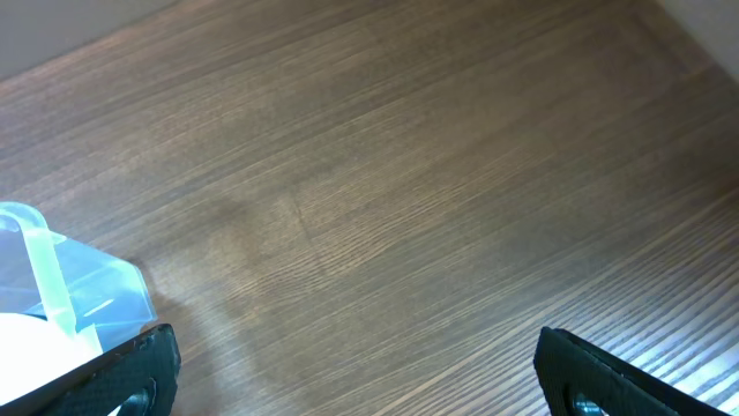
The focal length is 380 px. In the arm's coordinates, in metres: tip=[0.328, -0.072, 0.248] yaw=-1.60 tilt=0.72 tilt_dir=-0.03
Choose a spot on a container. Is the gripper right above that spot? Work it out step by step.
Container: at (67, 283)
Spot straight below the gripper: (365, 326)
Gap right in the image ≈ -0.199 m
Gap up in the image ≈ 0.026 m
Image right, in the arm's axes = (cos(yaw), sin(yaw)) = (cos(-1.60), sin(-1.60)) = (-0.029, -1.000)
Image up, in the arm's axes = (-sin(yaw), cos(yaw)) = (1.000, -0.029)
Move = gap right × image right + gap up × image up = -0.199 × (-0.029, -1.000) + 0.026 × (1.000, -0.029) = (0.032, 0.198) m
Goal = tip + move = (0.328, -0.072) + (0.032, 0.198) = (0.360, 0.126) m
Length of the move = √(0.032² + 0.198²) = 0.201 m
Lined up (within 0.02 m)? 0.201 ≥ 0.02, so no
